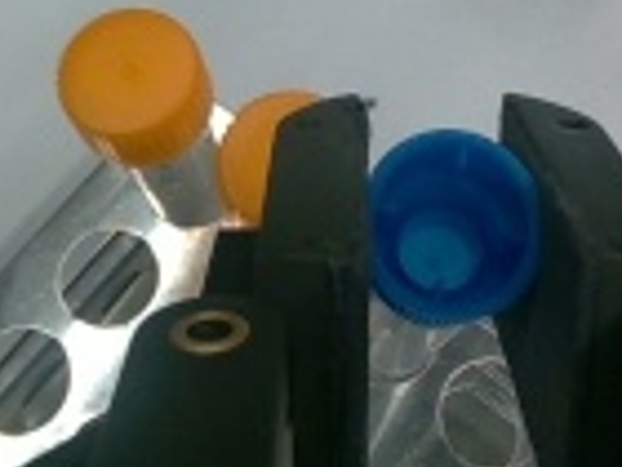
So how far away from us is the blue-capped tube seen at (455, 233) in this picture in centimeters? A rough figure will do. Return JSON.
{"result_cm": 9}
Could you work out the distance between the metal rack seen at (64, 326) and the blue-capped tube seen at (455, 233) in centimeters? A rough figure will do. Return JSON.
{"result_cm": 10}
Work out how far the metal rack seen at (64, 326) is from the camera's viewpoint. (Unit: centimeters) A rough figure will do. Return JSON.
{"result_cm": 18}
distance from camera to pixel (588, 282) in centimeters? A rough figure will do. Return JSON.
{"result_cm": 8}
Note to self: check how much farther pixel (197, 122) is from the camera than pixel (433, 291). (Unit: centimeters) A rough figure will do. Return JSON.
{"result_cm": 5}
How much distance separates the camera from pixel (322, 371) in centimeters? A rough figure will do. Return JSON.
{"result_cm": 8}
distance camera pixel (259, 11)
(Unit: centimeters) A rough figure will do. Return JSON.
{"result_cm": 28}
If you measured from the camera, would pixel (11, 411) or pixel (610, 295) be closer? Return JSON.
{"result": "pixel (610, 295)"}
